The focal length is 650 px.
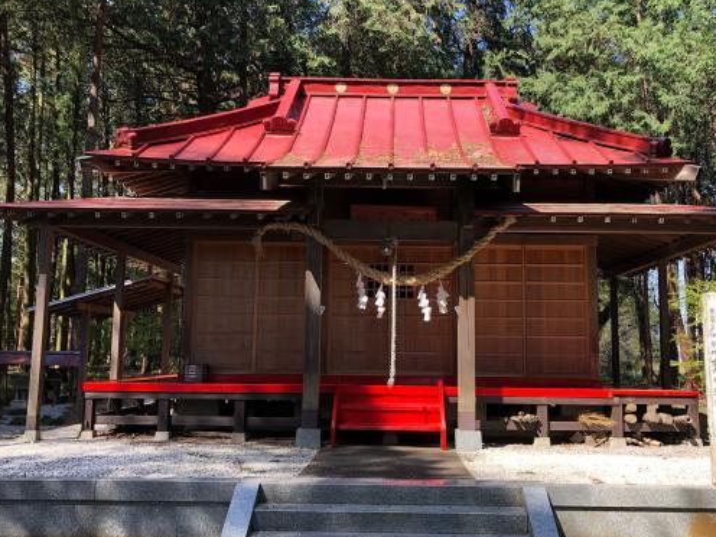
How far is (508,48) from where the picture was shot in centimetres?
2101

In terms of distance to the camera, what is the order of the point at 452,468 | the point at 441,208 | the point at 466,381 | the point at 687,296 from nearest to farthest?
the point at 452,468 < the point at 466,381 < the point at 441,208 < the point at 687,296

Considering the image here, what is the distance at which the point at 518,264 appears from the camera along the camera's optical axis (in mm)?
10099

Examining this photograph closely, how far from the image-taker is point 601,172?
9.22 metres

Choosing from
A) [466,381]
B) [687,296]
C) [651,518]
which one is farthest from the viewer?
[687,296]

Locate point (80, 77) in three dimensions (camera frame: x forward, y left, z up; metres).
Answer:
(22.02, 9.26, 6.39)

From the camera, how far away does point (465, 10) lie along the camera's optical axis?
69.7ft

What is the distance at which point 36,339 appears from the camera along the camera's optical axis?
29.4 feet

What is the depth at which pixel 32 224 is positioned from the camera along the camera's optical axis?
892 centimetres

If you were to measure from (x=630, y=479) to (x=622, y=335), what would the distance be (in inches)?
1776

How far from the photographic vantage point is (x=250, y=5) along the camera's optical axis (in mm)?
19859

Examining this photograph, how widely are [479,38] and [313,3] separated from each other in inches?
217

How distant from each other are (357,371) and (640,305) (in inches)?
629

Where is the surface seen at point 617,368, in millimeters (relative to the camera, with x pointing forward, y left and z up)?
(12891, -5195, -2009)

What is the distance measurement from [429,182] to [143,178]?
4775 mm

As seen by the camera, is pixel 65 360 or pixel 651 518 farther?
pixel 65 360

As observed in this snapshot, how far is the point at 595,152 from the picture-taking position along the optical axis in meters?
9.80

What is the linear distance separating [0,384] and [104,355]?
1176 cm

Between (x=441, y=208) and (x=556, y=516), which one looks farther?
(x=441, y=208)

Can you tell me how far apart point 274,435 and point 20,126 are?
19606 millimetres

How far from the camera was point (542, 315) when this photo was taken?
1004 centimetres

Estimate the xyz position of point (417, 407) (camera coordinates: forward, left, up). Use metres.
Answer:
(8.54, -0.79, -1.82)

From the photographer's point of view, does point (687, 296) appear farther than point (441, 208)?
Yes
